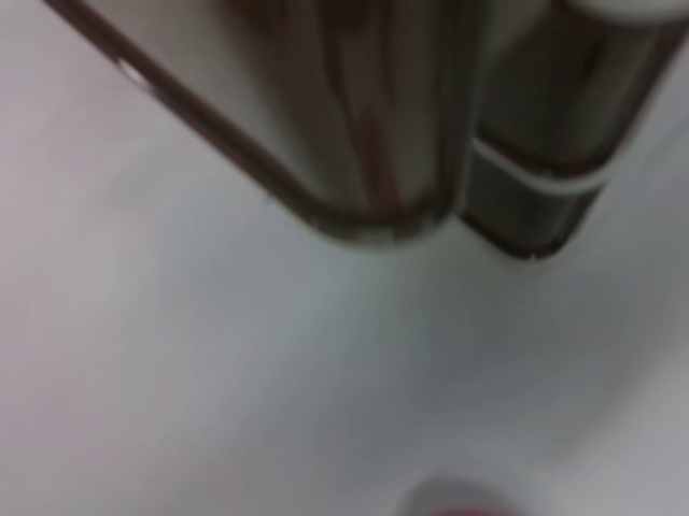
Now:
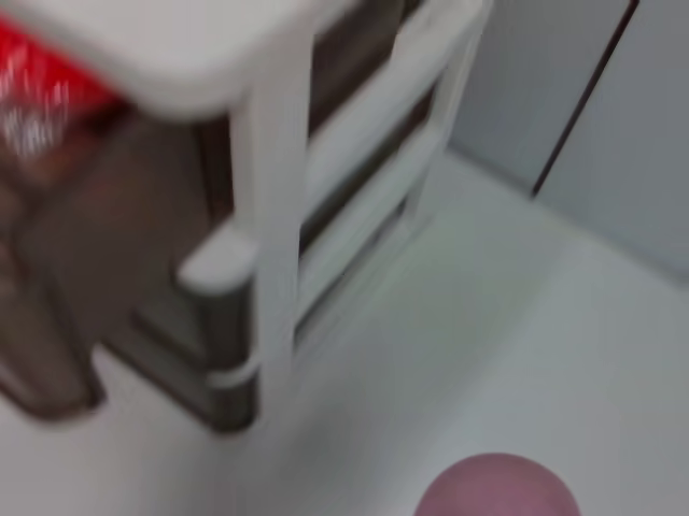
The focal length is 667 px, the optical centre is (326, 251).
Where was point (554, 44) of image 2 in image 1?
out of view
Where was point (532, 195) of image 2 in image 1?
out of view
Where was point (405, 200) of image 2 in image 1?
out of view
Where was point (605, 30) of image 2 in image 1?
out of view
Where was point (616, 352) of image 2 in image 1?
out of view
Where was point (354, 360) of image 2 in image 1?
out of view
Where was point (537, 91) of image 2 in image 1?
out of view
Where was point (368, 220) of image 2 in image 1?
out of view
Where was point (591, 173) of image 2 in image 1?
out of view
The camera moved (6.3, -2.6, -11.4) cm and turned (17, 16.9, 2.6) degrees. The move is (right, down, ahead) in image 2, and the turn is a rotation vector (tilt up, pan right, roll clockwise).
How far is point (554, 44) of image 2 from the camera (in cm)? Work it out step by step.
In image 1: out of view, so can't triangulate
Depth by eye ~ 46.3 cm
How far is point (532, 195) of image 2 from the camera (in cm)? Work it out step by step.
In image 1: out of view, so can't triangulate
Depth by eye ~ 54.0 cm
